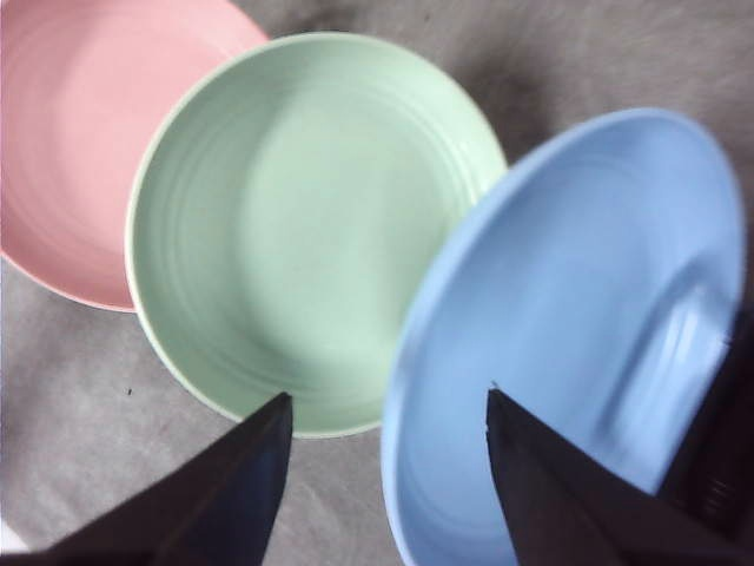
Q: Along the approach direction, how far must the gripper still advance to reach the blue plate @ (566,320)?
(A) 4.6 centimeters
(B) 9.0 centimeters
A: (B)
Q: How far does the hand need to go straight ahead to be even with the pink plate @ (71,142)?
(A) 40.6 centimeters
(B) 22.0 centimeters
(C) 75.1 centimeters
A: (B)
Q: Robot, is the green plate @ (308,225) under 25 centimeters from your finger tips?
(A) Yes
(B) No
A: (A)
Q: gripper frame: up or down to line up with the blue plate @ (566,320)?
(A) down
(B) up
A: (A)
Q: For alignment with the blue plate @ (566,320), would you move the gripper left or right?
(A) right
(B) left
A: (A)
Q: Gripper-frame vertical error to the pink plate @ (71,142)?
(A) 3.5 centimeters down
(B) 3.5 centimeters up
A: (B)
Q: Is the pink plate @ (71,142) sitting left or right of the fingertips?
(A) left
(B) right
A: (A)
